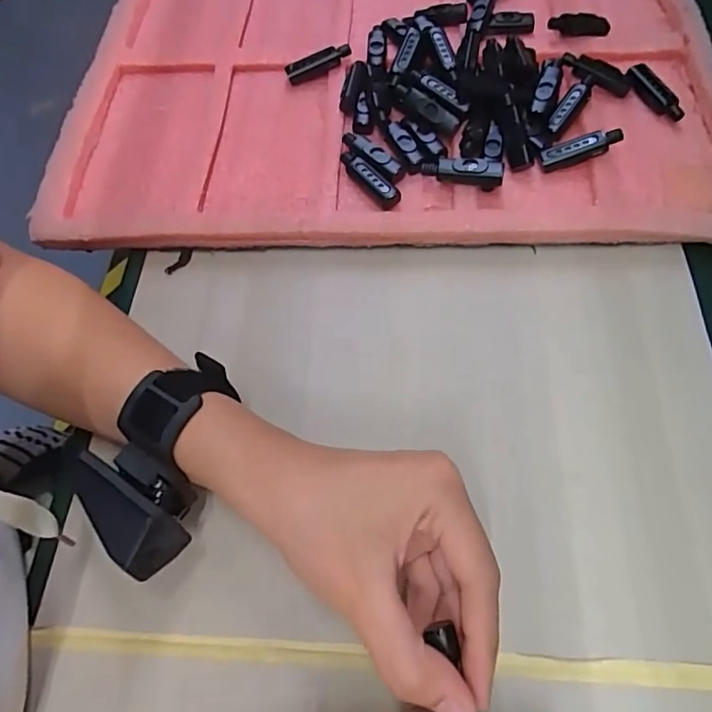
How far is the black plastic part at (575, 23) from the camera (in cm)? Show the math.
Endpoints: (547, 24), (610, 24)
Actual size ≈ 5.1 cm
Size in pixels = 610 − 547 = 63 px
Focal length ≈ 540 px
Depth = focal length × actual size ÷ size in pixels = 540 × 5.1 ÷ 63 = 43.7 cm
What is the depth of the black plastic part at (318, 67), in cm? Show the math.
Endpoints: (287, 78), (351, 50)
Actual size ≈ 5.7 cm
Size in pixels = √((351 − 287)² + (78 − 50)²) = 70 px
Depth = focal length × actual size ÷ size in pixels = 540 × 5.7 ÷ 70 = 44.0 cm
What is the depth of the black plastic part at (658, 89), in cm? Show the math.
Endpoints: (629, 67), (681, 120)
Actual size ≈ 5.6 cm
Size in pixels = √((681 − 629)² + (120 − 67)²) = 74 px
Depth = focal length × actual size ÷ size in pixels = 540 × 5.6 ÷ 74 = 40.9 cm
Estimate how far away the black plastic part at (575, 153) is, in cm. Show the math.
Endpoints: (538, 162), (624, 136)
Actual size ≈ 6.2 cm
Size in pixels = √((624 − 538)² + (162 − 136)²) = 90 px
Depth = focal length × actual size ÷ size in pixels = 540 × 6.2 ÷ 90 = 37.2 cm
